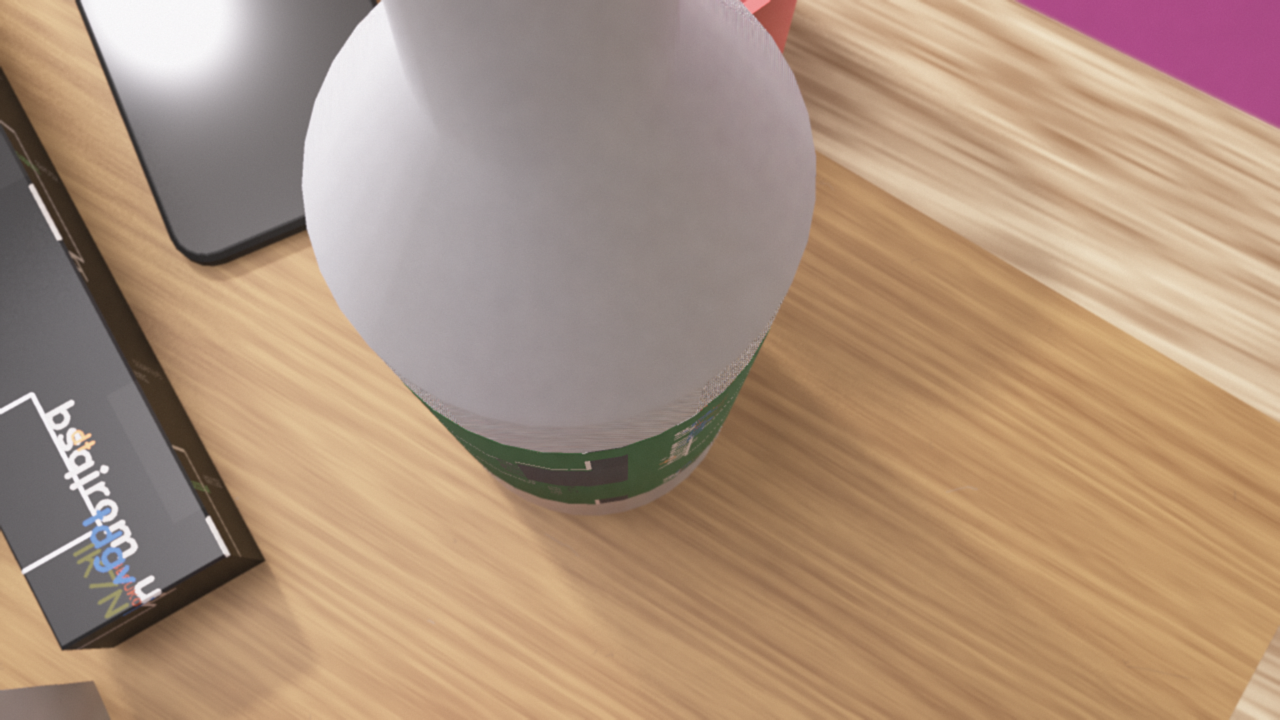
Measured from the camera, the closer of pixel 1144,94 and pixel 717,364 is pixel 717,364.
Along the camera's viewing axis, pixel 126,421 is 14.3 inches out.
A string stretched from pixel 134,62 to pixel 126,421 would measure 4.3 inches.
